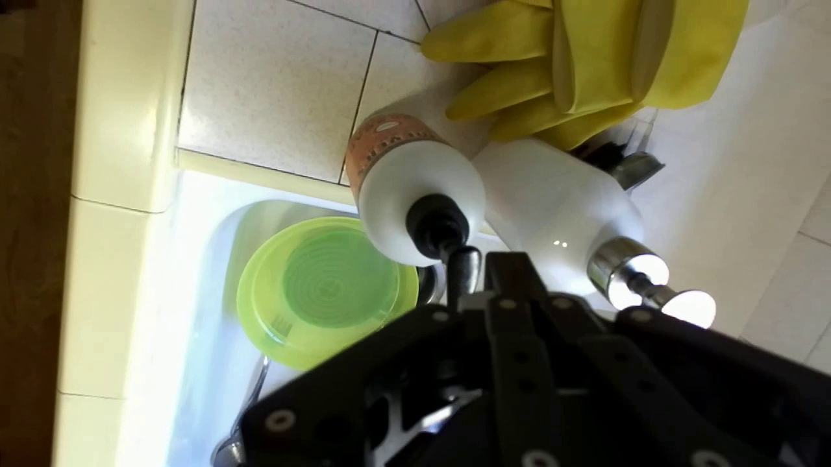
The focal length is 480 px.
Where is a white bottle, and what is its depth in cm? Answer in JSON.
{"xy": [405, 166], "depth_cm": 23.4}
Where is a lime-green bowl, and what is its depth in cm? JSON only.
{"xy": [324, 289], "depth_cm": 51.5}
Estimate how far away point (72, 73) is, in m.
1.051
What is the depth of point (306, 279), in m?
0.505
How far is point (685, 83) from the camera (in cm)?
33.2
